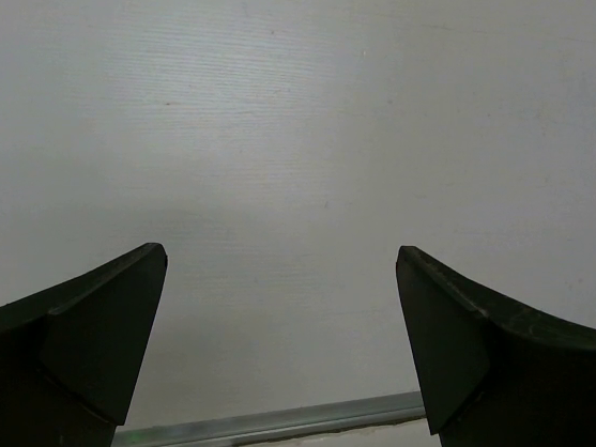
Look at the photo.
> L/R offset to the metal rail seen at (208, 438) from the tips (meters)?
Probably 0.076 m to the left.
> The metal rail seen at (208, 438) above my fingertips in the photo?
No.
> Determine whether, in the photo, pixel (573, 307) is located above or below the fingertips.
In the photo, pixel (573, 307) is below the fingertips.
